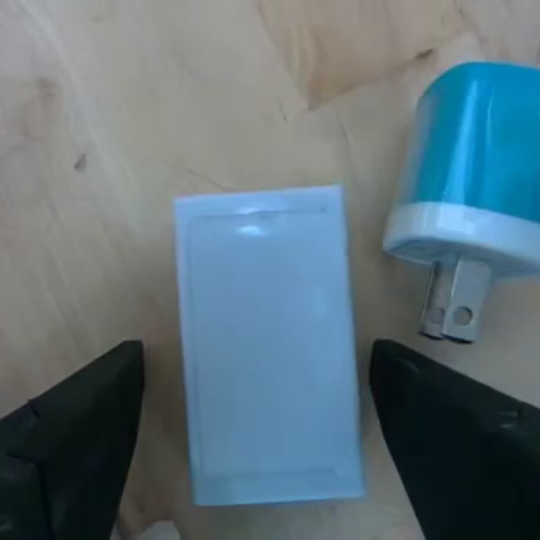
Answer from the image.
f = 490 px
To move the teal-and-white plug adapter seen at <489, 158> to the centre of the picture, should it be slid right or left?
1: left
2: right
1
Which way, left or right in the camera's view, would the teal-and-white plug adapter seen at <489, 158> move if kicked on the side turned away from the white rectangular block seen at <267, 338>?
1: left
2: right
1
